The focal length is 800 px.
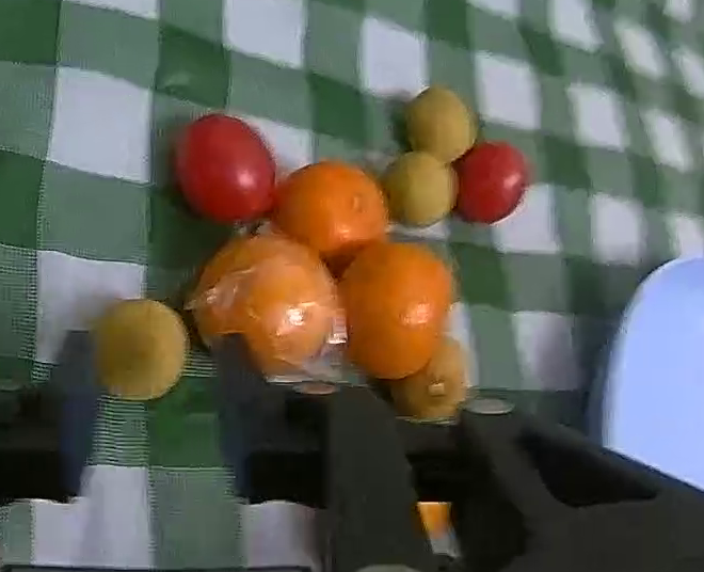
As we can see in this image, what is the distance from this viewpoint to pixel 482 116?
332 millimetres

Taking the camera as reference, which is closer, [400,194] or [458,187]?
[400,194]

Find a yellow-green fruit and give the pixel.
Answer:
[141, 349]

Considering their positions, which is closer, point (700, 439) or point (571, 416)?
point (571, 416)

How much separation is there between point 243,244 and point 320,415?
0.114m

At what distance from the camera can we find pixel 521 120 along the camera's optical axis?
344 millimetres

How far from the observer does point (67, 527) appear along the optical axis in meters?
0.186

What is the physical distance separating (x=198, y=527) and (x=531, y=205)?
0.650 feet

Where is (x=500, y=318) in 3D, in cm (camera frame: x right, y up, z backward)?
(5.7, -1.3, -30.2)

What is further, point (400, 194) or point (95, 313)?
point (400, 194)

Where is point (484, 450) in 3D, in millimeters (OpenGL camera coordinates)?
(16, -19, -92)

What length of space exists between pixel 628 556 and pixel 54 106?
20.2 cm

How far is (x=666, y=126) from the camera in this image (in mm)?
412

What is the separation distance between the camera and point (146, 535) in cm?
19.8

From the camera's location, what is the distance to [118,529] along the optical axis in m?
0.194

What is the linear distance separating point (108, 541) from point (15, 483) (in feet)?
0.354

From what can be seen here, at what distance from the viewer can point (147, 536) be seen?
7.80 inches

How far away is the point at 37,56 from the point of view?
0.218 m
